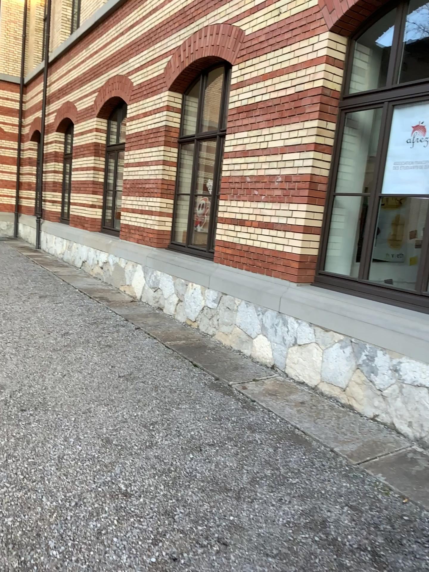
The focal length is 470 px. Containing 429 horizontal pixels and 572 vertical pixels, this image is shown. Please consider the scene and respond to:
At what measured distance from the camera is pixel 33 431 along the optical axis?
10.4 ft

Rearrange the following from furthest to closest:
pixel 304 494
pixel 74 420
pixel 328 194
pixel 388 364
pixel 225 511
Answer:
1. pixel 328 194
2. pixel 388 364
3. pixel 74 420
4. pixel 304 494
5. pixel 225 511

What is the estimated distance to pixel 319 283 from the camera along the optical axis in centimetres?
458

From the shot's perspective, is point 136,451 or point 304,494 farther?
point 136,451

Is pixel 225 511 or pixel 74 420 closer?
pixel 225 511

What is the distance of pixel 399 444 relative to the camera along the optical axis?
3.34m

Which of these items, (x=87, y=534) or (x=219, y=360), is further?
(x=219, y=360)

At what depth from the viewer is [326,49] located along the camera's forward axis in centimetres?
447

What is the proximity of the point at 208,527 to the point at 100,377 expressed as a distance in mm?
2140

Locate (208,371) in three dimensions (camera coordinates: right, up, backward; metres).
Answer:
(-0.06, -0.89, -4.61)

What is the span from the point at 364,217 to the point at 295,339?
132 cm

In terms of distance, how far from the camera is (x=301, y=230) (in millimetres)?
4699

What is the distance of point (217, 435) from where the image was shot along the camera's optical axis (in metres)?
3.31

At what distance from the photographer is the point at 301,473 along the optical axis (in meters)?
2.91

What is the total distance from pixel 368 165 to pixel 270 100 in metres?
1.30

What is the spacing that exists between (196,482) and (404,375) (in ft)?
5.83

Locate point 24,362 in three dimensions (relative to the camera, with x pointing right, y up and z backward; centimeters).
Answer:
(-175, -76, -438)

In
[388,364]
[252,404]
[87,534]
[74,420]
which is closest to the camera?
[87,534]

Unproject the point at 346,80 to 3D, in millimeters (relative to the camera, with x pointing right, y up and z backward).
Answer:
(1244, 1869, -4434)

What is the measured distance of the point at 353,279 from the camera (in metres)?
4.48

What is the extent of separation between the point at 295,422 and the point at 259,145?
2.83m

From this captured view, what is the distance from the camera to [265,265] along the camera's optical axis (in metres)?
4.95

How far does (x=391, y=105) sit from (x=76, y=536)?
394cm
